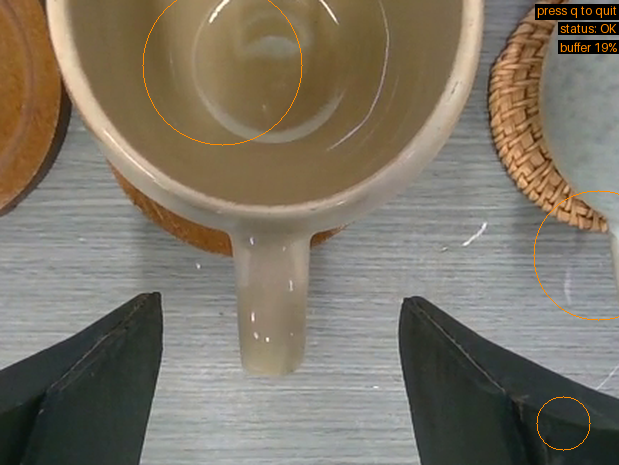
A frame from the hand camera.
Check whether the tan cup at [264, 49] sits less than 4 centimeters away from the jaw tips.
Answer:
No
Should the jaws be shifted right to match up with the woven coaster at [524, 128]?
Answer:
Yes
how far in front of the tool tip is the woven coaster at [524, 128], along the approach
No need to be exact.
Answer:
Around 8 centimeters forward.
